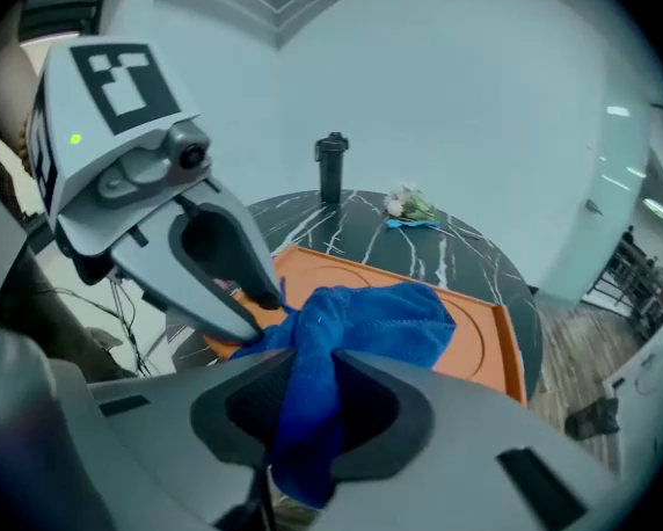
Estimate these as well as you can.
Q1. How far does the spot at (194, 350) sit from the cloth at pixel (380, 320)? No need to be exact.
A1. Around 22 centimeters.

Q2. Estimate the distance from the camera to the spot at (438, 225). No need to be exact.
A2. Around 47 centimeters.

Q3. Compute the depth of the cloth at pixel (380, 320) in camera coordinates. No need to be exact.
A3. Around 14 centimeters.

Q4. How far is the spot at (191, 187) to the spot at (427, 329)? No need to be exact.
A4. Around 20 centimeters.

